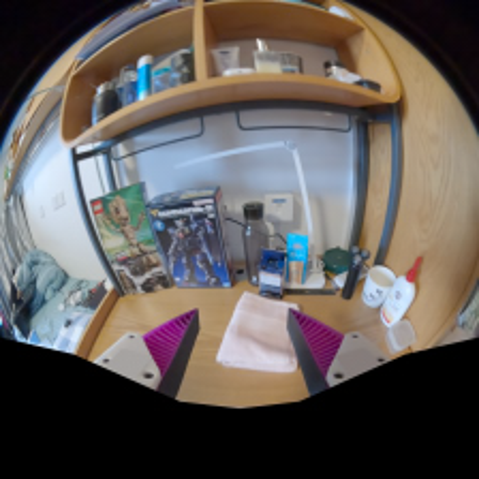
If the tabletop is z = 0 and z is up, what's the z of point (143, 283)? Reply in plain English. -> Relative to the tabletop, the height of point (143, 283) is 1.7 inches.
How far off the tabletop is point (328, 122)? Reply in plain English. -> Relative to the tabletop, the height of point (328, 122) is 19.1 inches.
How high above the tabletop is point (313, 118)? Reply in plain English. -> Point (313, 118) is 19.5 inches above the tabletop.
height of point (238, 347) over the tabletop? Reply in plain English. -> Measured up from the tabletop, point (238, 347) is at 2.2 inches.
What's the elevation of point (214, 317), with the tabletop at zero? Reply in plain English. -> Measured up from the tabletop, point (214, 317) is at 0.0 inches.
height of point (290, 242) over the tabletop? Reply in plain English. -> Measured up from the tabletop, point (290, 242) is at 6.5 inches.
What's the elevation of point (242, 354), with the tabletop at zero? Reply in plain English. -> Relative to the tabletop, the height of point (242, 354) is 2.1 inches.
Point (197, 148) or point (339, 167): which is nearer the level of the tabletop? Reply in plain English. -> The one that's lower is point (339, 167).
